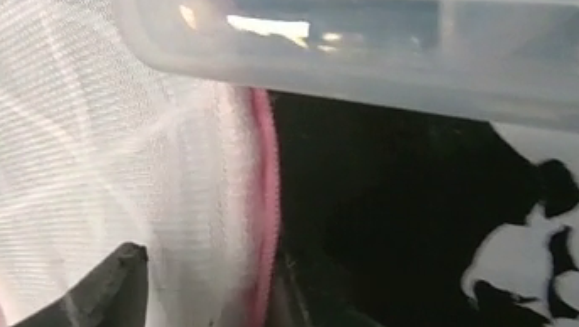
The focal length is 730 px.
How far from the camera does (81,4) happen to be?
0.147 metres

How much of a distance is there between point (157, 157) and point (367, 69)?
0.251 ft

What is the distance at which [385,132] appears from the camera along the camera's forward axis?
0.136m

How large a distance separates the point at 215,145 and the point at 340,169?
0.084 feet

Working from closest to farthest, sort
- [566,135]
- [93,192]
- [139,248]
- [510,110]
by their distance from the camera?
[510,110] → [566,135] → [139,248] → [93,192]

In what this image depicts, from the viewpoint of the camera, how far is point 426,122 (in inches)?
5.15

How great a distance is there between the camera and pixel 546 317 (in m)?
0.130

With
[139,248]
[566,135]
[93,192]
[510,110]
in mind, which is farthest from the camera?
[93,192]

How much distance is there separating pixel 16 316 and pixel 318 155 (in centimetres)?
11.0

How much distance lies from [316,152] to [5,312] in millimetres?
114

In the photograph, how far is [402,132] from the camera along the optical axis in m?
0.134

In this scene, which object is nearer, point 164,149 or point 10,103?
point 164,149

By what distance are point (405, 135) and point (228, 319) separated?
5.1 centimetres

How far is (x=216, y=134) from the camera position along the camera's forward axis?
0.137m

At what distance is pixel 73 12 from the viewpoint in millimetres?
149

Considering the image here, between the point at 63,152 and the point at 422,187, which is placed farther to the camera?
the point at 63,152

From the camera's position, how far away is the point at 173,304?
15.5 centimetres

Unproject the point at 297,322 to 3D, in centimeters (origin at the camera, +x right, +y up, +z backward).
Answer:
(0.1, -2.1, -9.8)

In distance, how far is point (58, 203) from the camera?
6.96 inches

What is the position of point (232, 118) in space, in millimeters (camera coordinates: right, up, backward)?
(-11, 8, -134)

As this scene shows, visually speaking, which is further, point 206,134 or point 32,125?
point 32,125

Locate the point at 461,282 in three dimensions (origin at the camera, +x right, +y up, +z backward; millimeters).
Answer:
(32, -22, -138)

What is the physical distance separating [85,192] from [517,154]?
0.319 feet
